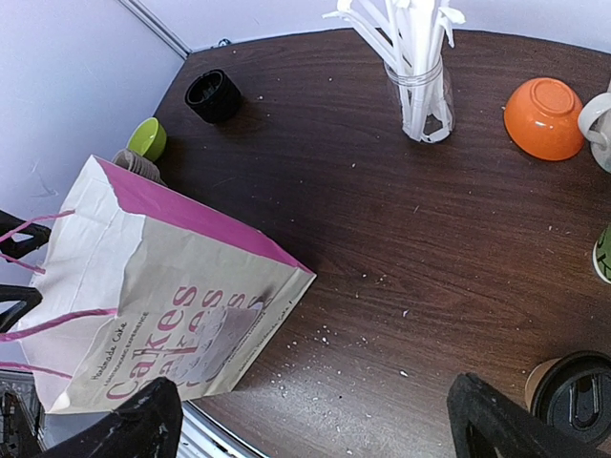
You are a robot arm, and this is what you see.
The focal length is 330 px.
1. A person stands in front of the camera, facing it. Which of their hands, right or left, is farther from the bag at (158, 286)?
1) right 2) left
2
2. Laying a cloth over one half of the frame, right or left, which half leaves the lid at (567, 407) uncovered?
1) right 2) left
2
